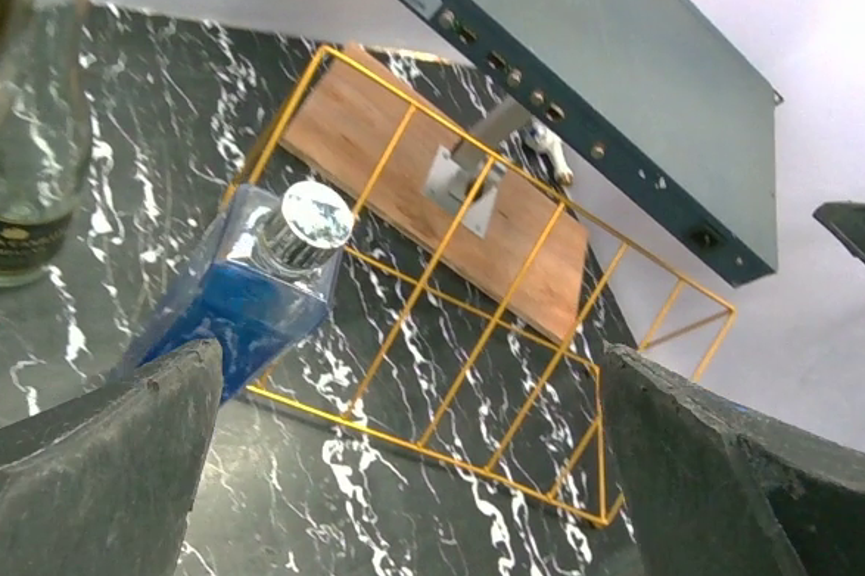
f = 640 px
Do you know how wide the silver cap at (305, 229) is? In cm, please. 3.1
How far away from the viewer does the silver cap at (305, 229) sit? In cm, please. 27.6
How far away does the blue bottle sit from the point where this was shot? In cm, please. 29.4
